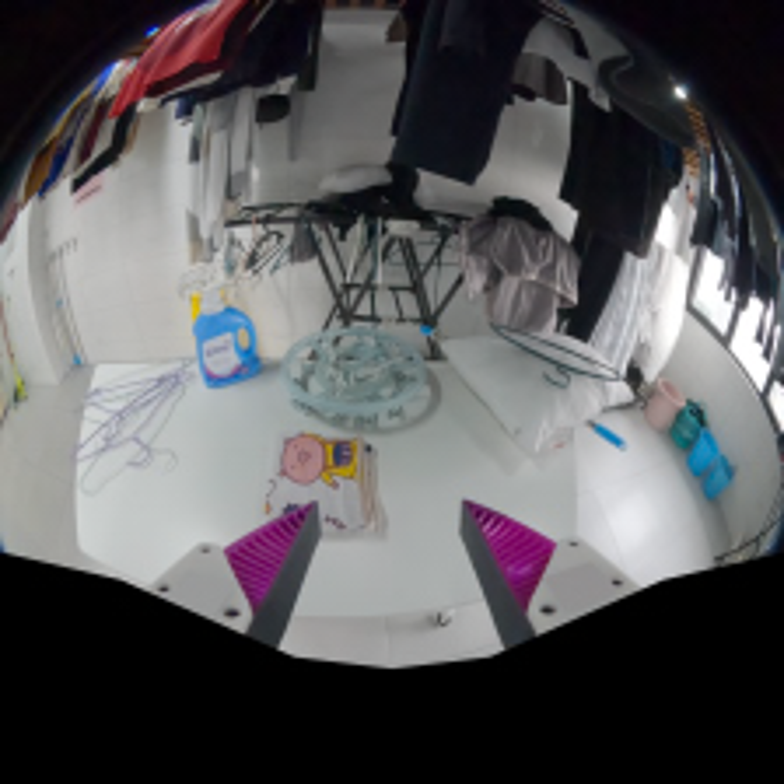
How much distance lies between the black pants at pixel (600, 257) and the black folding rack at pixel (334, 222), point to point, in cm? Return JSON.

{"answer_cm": 122.1}

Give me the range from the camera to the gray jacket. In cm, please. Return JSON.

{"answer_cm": 107.5}

